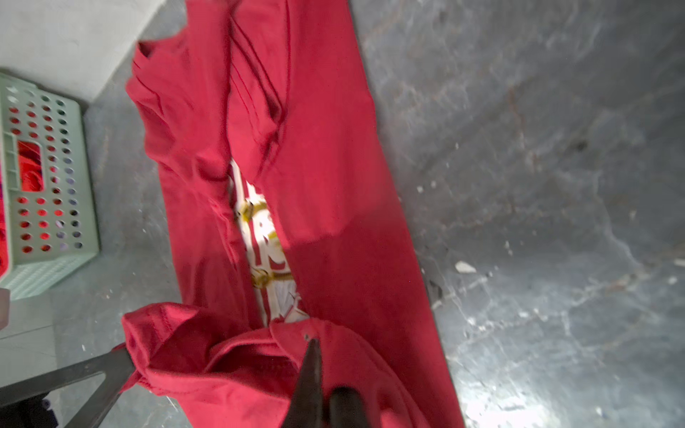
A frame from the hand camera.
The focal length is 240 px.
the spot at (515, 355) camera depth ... 11.9 cm
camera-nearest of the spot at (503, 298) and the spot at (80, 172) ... The spot at (503, 298)
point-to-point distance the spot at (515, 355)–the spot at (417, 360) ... 4.7 cm
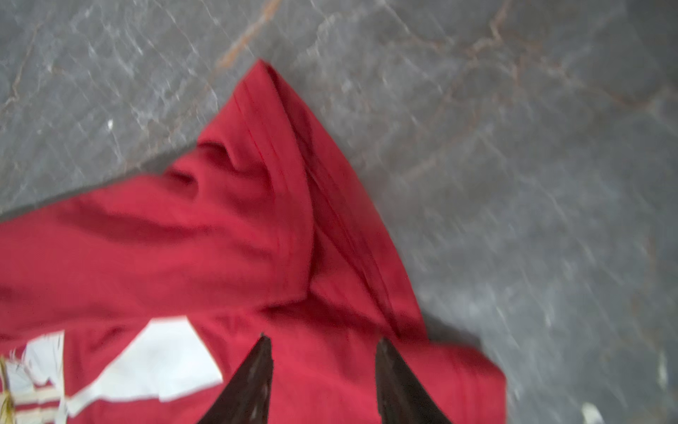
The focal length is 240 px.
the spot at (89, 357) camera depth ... 15.3 cm
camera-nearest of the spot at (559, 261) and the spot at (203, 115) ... The spot at (559, 261)
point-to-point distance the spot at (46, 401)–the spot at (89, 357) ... 5.9 cm
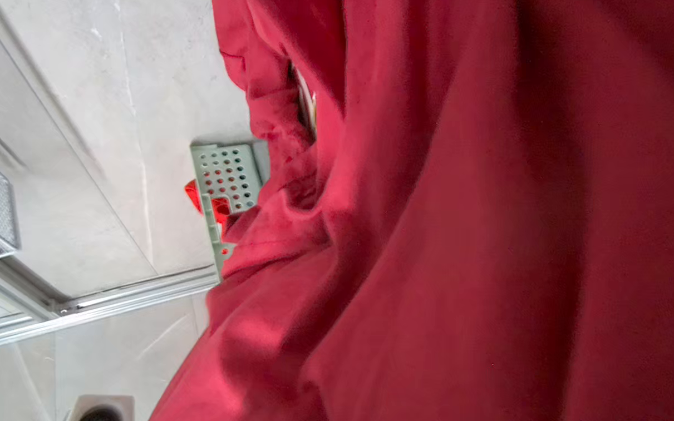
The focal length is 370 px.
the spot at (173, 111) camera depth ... 50.2 cm
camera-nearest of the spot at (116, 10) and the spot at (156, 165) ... The spot at (116, 10)
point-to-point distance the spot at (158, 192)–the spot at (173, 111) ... 14.7 cm
